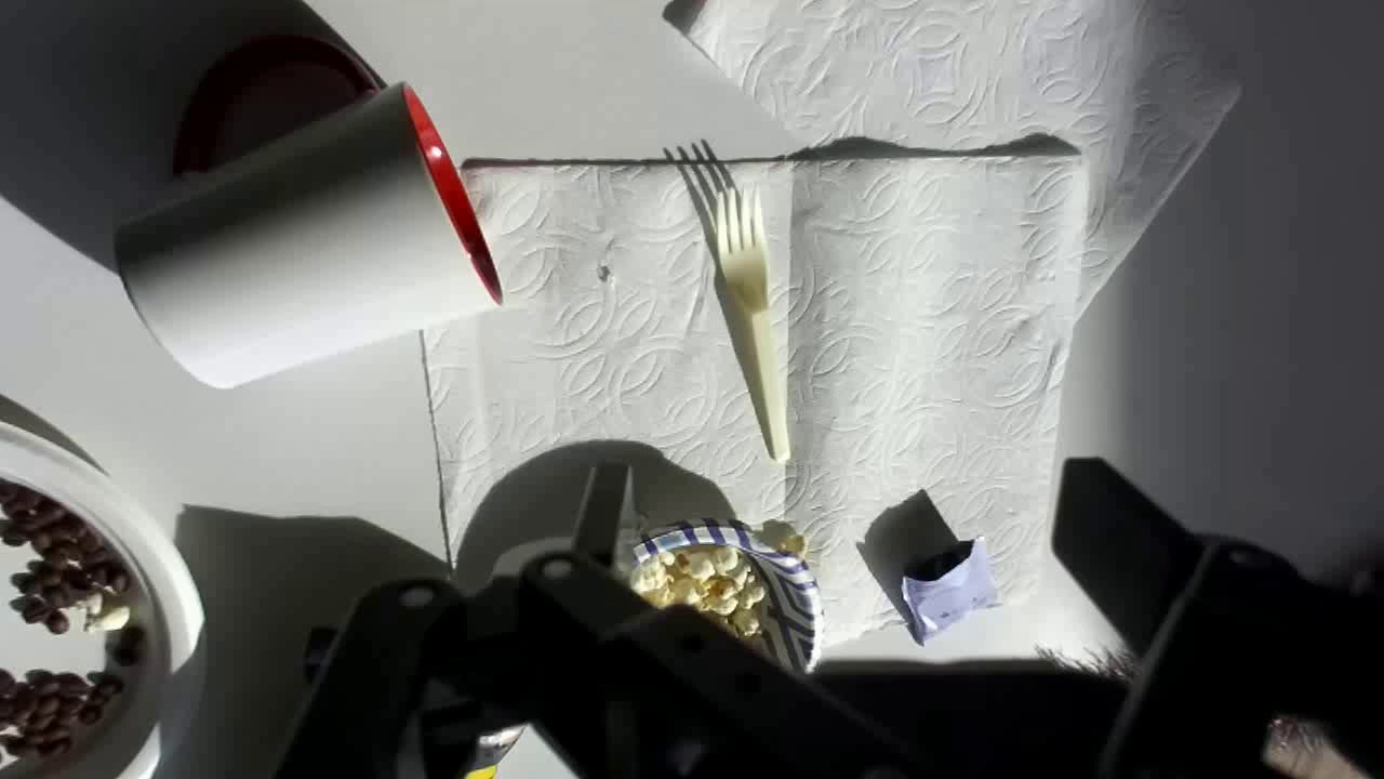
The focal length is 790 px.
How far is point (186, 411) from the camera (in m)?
0.351
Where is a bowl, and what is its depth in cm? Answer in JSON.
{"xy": [122, 744], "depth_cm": 37.7}
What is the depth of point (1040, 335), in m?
0.466
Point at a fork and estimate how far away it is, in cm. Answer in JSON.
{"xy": [742, 245], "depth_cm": 39.9}
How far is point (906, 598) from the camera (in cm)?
48.2
